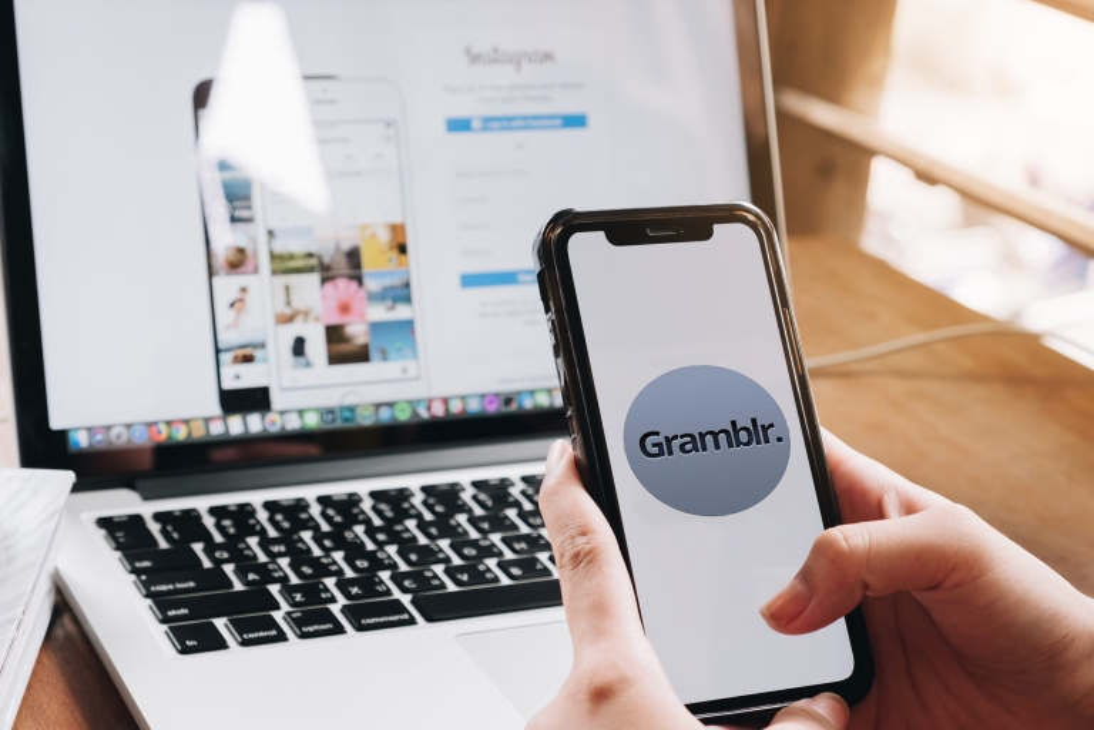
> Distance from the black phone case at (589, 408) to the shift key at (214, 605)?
13.8 cm
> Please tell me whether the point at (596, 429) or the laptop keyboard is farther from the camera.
The laptop keyboard
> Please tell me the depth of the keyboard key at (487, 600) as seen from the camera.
45.8 cm
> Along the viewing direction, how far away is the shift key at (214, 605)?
44.3 cm
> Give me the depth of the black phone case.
41.0 cm
